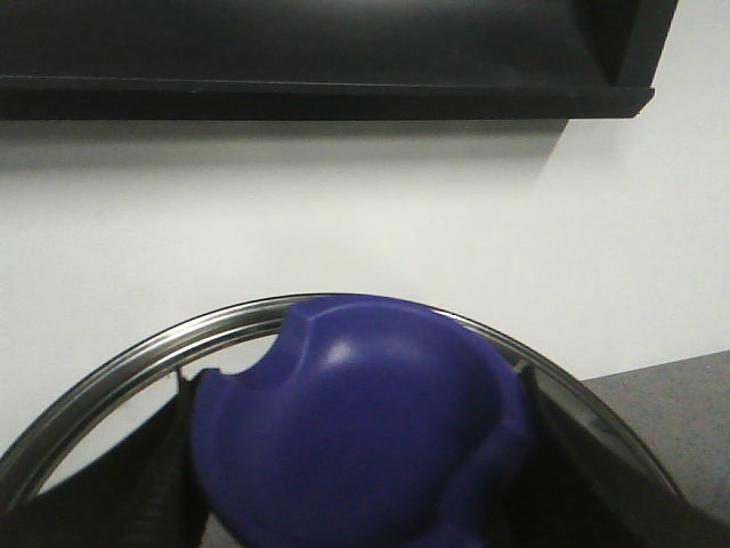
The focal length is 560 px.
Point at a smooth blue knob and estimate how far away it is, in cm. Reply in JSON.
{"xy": [376, 430], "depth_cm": 10.8}
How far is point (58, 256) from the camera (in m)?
0.364
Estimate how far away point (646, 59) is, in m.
0.393
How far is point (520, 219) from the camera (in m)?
0.486
